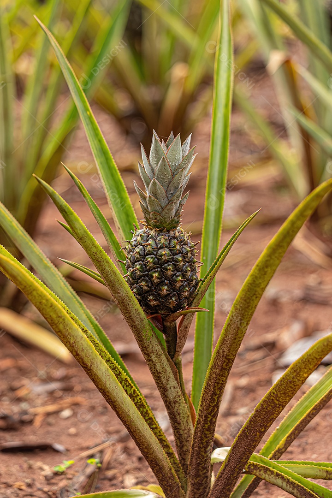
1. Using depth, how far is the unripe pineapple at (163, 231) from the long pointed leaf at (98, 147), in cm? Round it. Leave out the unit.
19
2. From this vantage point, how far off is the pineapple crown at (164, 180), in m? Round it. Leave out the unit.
0.92
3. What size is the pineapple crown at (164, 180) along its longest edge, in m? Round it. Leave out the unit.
0.13
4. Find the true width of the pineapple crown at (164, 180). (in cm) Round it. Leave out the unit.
7
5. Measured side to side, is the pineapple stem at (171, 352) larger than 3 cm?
no
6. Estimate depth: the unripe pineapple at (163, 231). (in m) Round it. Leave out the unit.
0.93
